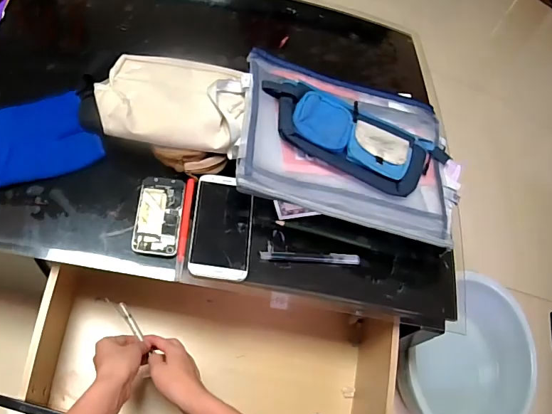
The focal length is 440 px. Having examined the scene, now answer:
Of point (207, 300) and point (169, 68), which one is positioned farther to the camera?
point (207, 300)

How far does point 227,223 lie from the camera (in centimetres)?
63.3

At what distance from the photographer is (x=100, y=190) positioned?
0.571 meters

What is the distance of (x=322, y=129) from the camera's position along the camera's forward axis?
630 millimetres

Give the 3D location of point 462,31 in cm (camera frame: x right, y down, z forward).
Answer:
(88.4, -83.3, 179.4)

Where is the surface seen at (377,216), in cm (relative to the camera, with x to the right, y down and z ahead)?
(14.3, 1.0, 60.9)

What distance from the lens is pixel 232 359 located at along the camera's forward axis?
0.706m

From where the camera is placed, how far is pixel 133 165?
599 millimetres

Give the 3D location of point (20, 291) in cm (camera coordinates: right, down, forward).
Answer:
(-51.7, 16.0, 77.3)

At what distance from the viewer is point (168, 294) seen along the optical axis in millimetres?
724

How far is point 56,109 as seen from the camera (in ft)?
1.999

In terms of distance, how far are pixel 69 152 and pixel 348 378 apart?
599 mm

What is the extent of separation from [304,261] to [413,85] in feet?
1.537

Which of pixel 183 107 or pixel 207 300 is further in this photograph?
pixel 207 300

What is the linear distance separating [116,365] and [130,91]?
37.1cm

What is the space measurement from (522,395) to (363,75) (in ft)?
2.478

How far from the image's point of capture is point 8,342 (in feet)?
2.339

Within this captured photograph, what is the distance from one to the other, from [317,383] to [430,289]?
0.851 ft

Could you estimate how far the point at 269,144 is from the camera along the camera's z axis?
1.987ft

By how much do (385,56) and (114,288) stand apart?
2.314 ft
